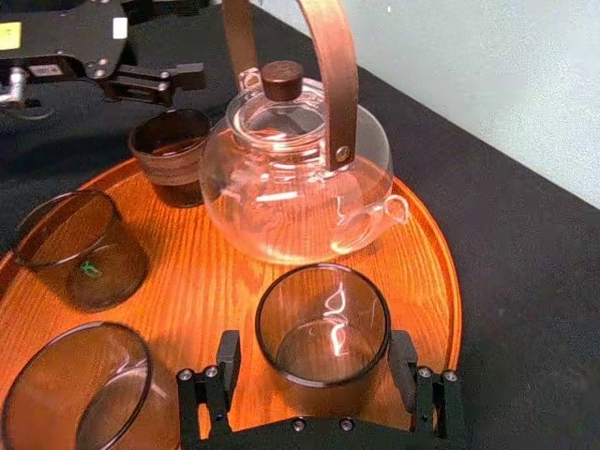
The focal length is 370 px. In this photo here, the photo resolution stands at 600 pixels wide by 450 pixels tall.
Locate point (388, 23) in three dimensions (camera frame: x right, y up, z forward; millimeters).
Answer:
(96, 231, 408)

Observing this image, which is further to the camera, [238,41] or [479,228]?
[479,228]

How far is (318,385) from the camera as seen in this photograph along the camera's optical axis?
166mm

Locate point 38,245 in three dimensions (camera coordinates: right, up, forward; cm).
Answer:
(-18.4, -1.0, 25.5)

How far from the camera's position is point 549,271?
0.844ft

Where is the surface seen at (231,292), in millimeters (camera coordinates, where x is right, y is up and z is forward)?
(-51, -45, 266)

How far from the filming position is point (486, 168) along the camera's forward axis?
333 mm

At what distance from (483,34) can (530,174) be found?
129 mm

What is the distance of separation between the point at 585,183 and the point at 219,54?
19.17 inches

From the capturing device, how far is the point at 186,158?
0.29 metres

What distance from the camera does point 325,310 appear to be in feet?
0.67

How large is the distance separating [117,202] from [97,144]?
0.11 m

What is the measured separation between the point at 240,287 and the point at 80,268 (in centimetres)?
10.3

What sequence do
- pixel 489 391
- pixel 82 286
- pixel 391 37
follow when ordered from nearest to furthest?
pixel 489 391 < pixel 82 286 < pixel 391 37

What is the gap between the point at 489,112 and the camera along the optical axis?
343 mm

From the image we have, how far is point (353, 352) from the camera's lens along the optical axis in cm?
19.8

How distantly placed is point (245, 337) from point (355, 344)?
0.08m

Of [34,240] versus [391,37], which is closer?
[34,240]

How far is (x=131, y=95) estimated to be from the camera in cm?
27.0

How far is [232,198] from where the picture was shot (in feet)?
0.81

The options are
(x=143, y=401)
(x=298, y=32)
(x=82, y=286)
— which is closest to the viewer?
(x=143, y=401)

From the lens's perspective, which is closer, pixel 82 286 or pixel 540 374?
pixel 540 374

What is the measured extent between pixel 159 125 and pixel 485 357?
31.0 centimetres
